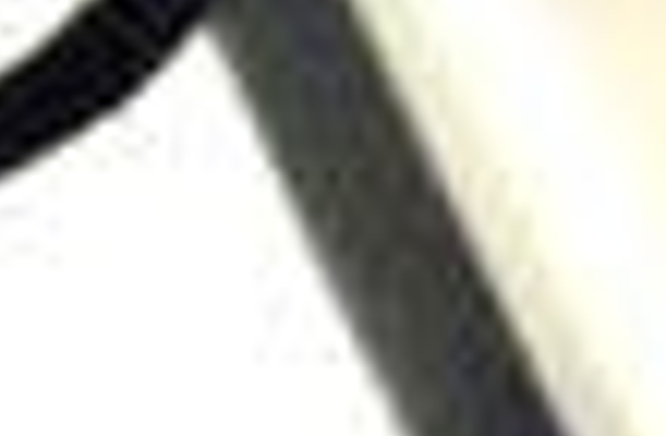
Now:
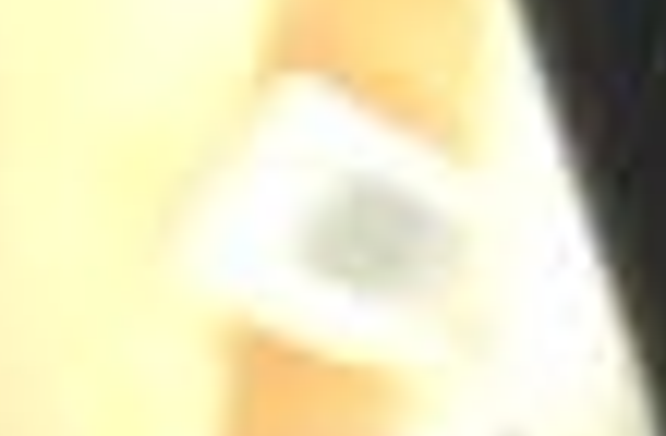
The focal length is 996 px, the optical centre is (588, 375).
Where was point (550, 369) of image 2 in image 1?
out of view
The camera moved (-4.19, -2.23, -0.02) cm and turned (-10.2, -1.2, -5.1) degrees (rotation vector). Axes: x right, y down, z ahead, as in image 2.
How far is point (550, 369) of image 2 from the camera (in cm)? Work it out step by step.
In image 1: out of view, so can't triangulate
Estimated depth ≈ 24.6 cm
